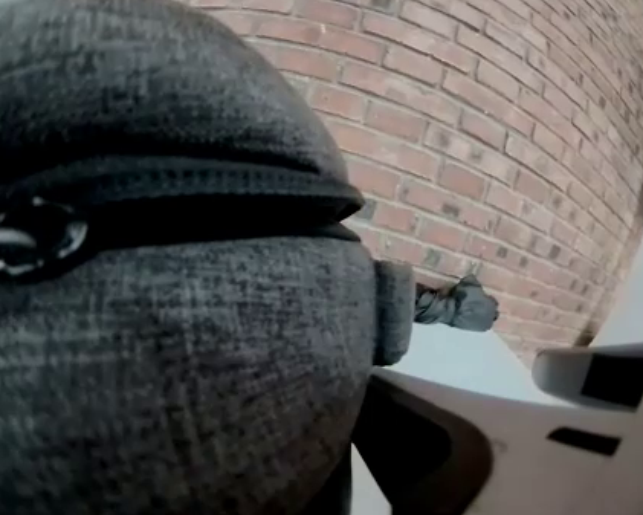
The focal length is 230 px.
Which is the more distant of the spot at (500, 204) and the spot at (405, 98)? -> the spot at (500, 204)
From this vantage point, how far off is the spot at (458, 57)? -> about 31.8cm
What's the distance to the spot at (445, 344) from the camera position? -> about 37.1cm
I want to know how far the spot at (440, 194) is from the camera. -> about 41.6cm
